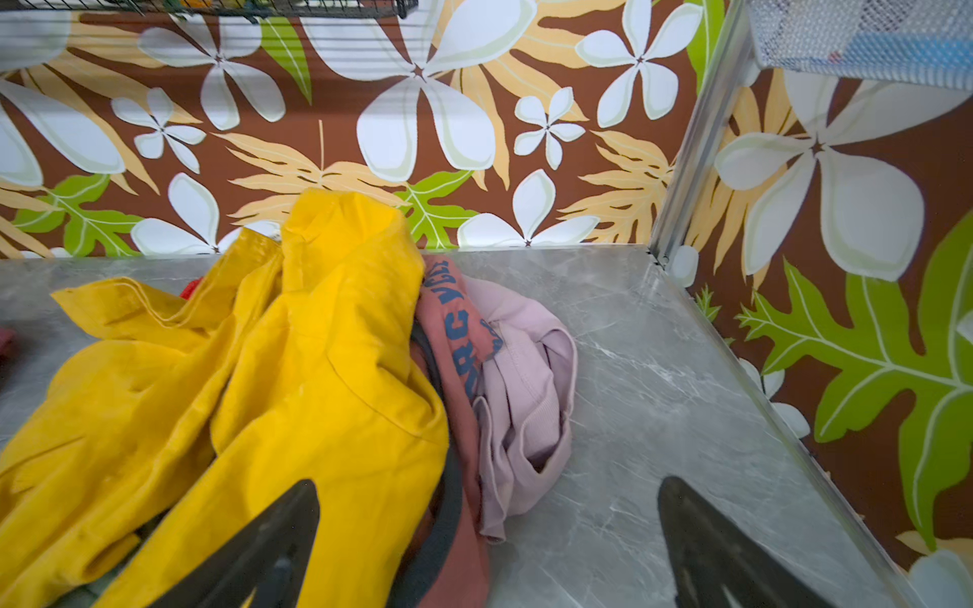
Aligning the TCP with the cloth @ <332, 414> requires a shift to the left.
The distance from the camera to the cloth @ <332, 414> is 6.3 inches.
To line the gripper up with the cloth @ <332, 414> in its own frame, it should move 2.8 inches to the left and 1.1 inches down.
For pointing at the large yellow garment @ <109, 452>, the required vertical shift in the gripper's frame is down.
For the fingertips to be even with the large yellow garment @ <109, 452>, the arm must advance 2.3 inches.
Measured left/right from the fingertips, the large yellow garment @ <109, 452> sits 7.1 inches to the left.
